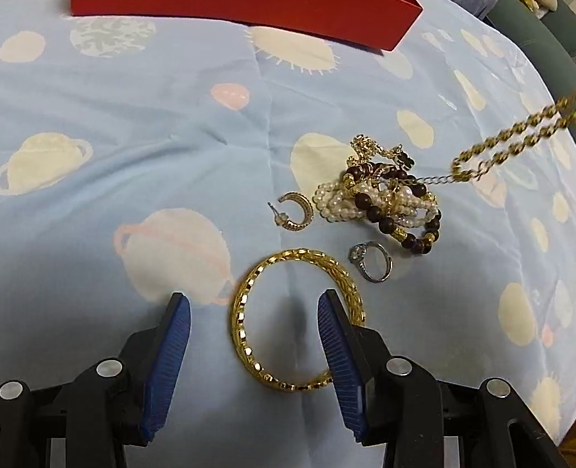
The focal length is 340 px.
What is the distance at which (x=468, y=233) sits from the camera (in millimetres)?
205

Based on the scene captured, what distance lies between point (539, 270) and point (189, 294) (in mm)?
274

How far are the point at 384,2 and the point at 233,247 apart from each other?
0.195m

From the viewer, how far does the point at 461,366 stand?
165mm

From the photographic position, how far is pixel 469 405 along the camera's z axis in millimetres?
72

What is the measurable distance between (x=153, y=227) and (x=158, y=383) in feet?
0.222

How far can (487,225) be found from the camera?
0.219 meters

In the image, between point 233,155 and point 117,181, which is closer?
point 117,181

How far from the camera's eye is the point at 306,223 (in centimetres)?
15.5

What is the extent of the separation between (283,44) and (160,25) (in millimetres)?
80

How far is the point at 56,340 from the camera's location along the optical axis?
0.097 m

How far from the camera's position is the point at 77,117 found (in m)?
0.129

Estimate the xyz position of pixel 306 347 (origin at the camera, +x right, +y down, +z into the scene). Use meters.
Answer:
(0.008, 0.046, 0.135)

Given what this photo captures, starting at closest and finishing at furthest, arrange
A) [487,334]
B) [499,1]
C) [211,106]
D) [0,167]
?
1. [0,167]
2. [211,106]
3. [487,334]
4. [499,1]

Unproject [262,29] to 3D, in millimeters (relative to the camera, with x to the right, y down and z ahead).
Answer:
(-14, -135, 200)

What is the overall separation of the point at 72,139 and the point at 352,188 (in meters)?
0.131

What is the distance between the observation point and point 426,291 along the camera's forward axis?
0.172m

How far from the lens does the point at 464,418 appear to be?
6.8 cm

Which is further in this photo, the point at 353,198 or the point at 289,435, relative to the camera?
the point at 353,198

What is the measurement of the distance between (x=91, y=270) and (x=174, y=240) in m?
0.035

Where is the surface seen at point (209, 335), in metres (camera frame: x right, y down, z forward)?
(-0.028, 0.038, 0.122)

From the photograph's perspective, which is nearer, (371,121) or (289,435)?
(289,435)

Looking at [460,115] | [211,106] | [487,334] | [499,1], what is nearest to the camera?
[211,106]
